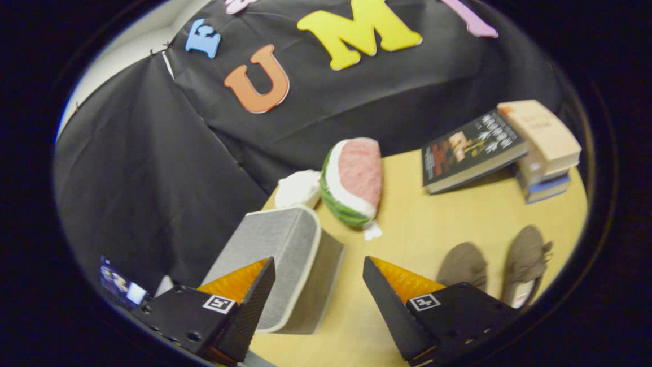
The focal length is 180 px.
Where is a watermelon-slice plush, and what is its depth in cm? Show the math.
Position in the image: (350, 180)
Endpoints: (320, 182), (381, 182)
Span in the image = 381 − 320 = 61 px
Real span ≈ 14.0 cm
Distance from the camera = focal length × real span / span in the image = 180 × 14.0 / 61 = 41.3 cm
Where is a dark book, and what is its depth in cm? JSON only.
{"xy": [448, 160], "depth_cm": 35.1}
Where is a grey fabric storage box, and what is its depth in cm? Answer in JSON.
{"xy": [305, 292], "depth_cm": 24.0}
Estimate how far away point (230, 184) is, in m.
0.97
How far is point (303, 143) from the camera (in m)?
0.80
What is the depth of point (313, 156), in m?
0.83
